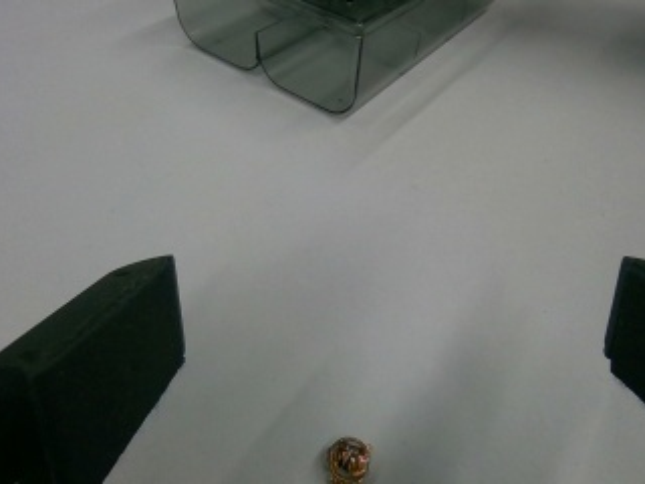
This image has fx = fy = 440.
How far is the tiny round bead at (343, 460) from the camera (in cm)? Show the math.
True size ≈ 1.2 cm
Opposite edges: (327, 460), (369, 460)
Size in pixels = 369 - 327 = 42 px
Depth = focal length × true size / size in pixels = 440 × 1.2 / 42 = 12.6 cm
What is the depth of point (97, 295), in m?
0.072
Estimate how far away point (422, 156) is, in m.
0.214
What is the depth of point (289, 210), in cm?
18.3
